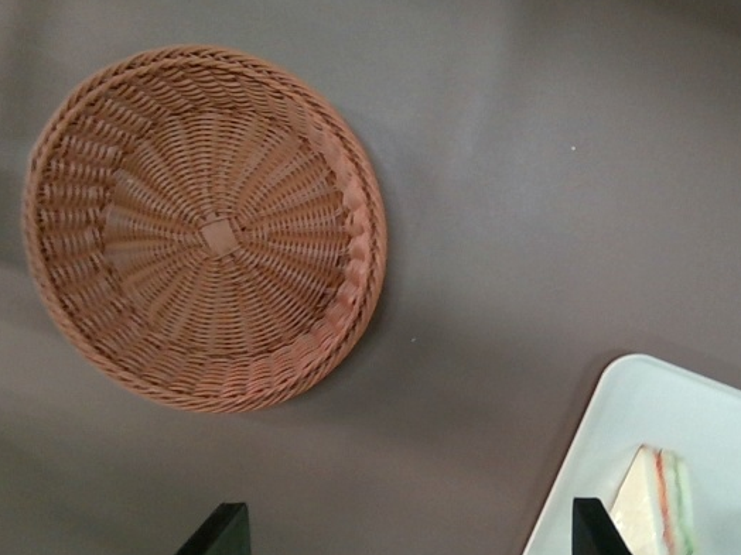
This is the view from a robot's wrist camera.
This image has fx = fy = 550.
The triangular wedge seen at x=655, y=506 — depth? Reply in plain English.
=> 0.525 m, roughly.
The basket seen at x=204, y=230 — depth? Reply in plain English.
=> 0.482 m, roughly.
If I want the fingers aimed exactly at the triangular wedge seen at x=655, y=506, how do I shift them without going forward? Reply in plain English.
=> It needs 0.213 m right and 0.197 m down.
What's the left-right separation from the fingertips to the basket seen at x=204, y=230? Reply in plain English.
=> Estimate: 0.201 m left.
